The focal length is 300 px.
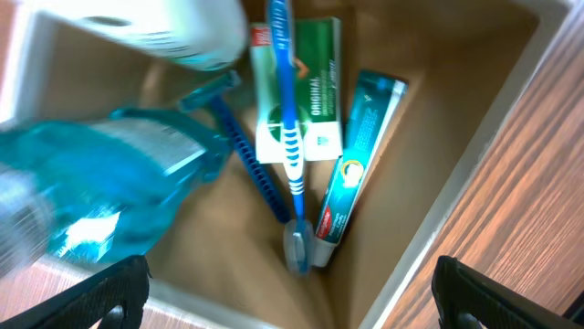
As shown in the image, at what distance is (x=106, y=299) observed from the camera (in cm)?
7.5

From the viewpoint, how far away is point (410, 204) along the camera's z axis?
0.496ft

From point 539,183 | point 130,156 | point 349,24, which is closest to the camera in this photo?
point 130,156

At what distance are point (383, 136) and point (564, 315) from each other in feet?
0.75

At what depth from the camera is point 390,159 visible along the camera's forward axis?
0.670 ft

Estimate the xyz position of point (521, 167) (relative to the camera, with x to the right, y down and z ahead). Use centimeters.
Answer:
(17.4, 0.2, 22.3)

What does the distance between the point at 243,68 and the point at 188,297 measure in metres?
0.15

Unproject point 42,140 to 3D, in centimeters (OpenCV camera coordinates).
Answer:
(-8.6, -0.9, 10.1)

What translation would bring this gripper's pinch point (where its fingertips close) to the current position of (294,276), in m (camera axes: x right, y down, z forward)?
(0.002, 0.045, 0.114)

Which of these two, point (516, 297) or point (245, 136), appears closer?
point (516, 297)

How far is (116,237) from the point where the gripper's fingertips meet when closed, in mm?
58

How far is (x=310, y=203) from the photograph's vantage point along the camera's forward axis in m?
0.23

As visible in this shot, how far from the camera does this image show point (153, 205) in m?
0.11

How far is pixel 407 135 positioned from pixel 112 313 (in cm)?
17.9

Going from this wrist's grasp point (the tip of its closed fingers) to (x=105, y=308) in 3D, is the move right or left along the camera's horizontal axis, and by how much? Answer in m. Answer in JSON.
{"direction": "left", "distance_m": 0.047}

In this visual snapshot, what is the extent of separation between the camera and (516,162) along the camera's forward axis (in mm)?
222

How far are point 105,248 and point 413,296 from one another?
242 millimetres

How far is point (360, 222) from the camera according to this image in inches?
8.19

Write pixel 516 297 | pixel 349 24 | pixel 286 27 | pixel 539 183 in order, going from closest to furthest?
pixel 516 297 < pixel 286 27 < pixel 349 24 < pixel 539 183

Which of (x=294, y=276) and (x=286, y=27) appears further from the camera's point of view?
(x=294, y=276)

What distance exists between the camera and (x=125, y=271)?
0.272ft

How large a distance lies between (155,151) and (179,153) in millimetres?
15

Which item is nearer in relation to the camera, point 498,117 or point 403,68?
point 498,117

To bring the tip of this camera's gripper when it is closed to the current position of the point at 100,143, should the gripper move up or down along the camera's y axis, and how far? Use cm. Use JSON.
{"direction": "up", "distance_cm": 4.2}

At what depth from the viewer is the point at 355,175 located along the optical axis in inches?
8.21

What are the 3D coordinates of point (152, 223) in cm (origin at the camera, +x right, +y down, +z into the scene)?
(-5.2, 2.1, 10.9)

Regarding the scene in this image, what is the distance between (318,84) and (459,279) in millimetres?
134
